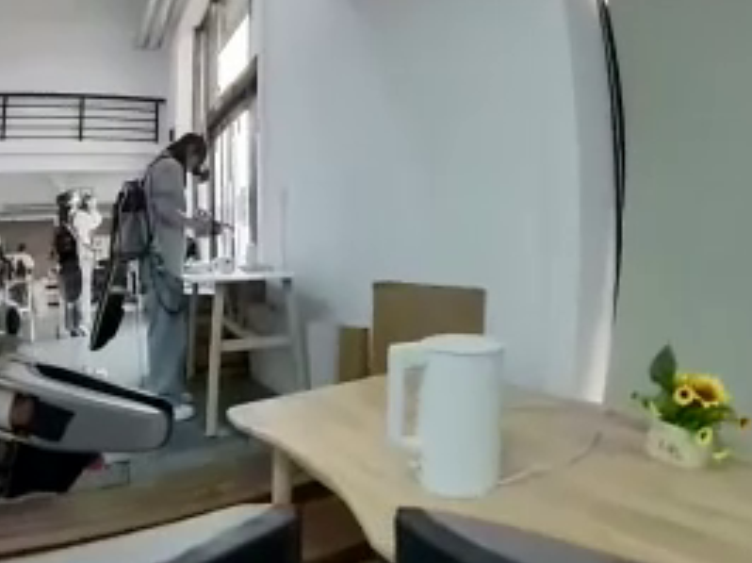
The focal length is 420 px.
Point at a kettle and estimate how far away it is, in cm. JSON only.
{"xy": [456, 442], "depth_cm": 62.8}
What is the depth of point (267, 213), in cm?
298.7
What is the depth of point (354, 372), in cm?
203.7
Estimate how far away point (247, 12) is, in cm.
418.7
